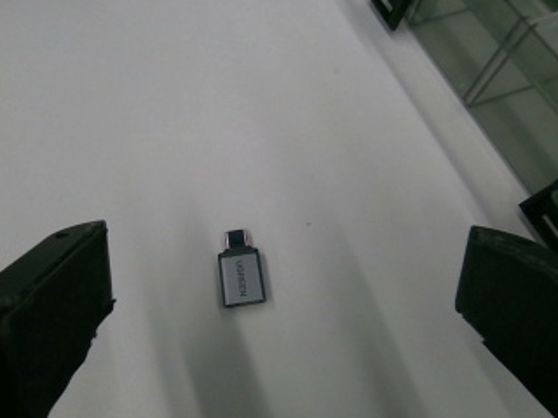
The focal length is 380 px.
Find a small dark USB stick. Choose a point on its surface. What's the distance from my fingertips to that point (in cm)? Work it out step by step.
Where the fingertips would meet: at (275, 230), depth ≈ 11.2 cm
Small dark USB stick: at (239, 262), depth ≈ 12.9 cm
Ahead = object depth − fingertip depth = 12.9 − 11.2 = 1.7 cm
Right of the fingertips ≈ -1.1 cm
Down from the fingertips ≈ 1.2 cm
Total distance = √(ahead² + right² + down²) = √(1.7² + (-1.1)² + 1.2²) = 2.4 cm
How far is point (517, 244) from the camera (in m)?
0.073
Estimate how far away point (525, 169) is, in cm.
13.5
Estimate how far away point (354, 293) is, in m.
0.130
